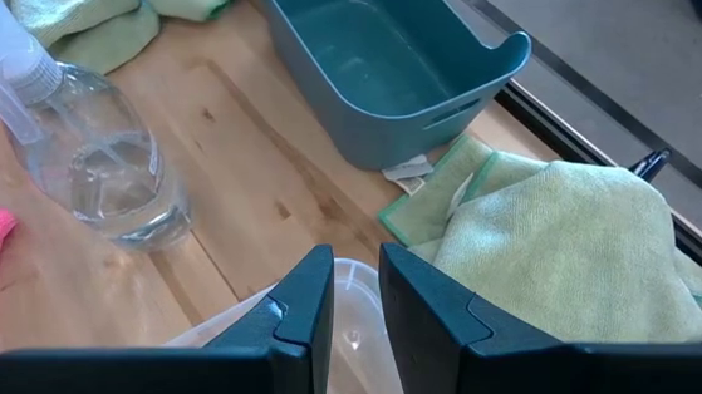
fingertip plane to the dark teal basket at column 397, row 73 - 40.4 centimetres
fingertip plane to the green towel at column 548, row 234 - 19.4 centimetres
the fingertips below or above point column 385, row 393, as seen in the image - Above
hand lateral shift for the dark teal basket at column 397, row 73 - Right: 7.0 centimetres
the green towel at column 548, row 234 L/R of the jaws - Right
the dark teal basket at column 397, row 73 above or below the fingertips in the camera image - Above
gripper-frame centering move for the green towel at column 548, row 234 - Right: 16.2 centimetres, then down: 8.4 centimetres
